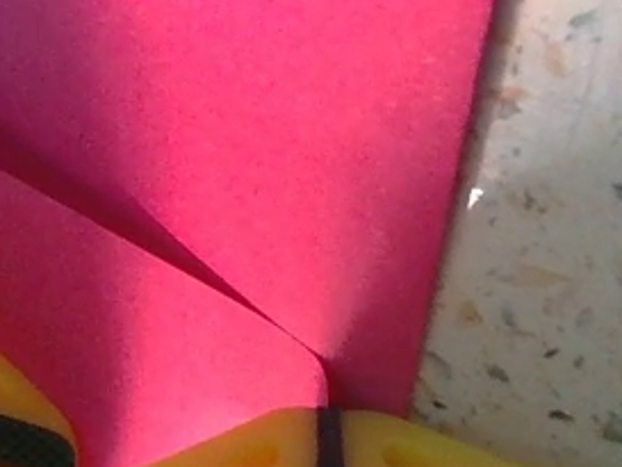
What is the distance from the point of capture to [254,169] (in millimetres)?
90

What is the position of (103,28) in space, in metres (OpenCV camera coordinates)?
(-0.023, -0.023, 0.098)

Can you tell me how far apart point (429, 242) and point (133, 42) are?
0.040m

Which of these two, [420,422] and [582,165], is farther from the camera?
[420,422]

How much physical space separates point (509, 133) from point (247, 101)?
0.028 meters

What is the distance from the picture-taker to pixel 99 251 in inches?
4.44

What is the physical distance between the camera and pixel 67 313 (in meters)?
0.122

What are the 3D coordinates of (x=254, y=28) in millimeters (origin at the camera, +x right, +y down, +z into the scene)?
(-5, -20, 83)

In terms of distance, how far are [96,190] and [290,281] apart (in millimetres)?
31

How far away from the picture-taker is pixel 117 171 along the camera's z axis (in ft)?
0.345

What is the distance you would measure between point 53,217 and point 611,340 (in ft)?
0.241

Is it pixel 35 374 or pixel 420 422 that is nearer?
pixel 420 422

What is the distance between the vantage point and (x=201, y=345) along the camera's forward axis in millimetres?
105

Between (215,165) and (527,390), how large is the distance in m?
0.038

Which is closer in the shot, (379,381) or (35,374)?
(379,381)

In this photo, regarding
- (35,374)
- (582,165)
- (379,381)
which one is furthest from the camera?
(35,374)

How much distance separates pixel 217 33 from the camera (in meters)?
0.086

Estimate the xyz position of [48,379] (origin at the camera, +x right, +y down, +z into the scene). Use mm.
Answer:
(-38, 21, 132)

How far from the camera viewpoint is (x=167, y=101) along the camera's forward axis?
95mm

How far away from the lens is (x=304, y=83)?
0.082 metres

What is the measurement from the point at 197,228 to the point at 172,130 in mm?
11

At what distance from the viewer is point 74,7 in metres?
0.100

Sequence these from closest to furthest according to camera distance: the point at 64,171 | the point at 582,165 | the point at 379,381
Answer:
the point at 582,165, the point at 379,381, the point at 64,171
